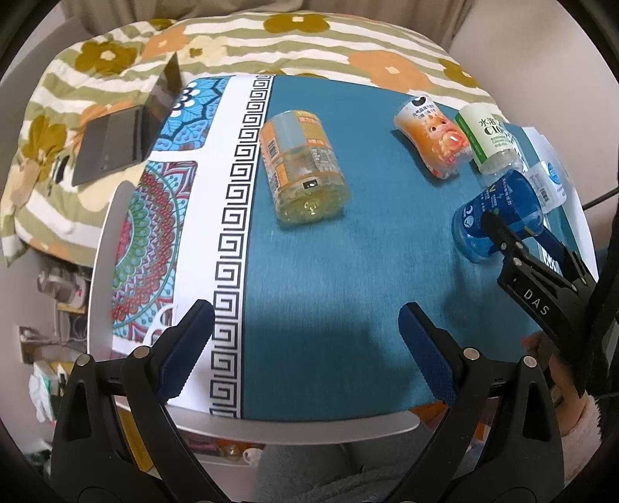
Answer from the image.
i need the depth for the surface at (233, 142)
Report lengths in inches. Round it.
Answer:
around 9 inches
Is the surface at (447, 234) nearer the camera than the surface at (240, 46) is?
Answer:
yes
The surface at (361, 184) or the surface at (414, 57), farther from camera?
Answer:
the surface at (414, 57)
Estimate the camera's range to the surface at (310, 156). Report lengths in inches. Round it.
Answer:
around 6 inches
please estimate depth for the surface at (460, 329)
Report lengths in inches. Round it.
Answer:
around 7 inches
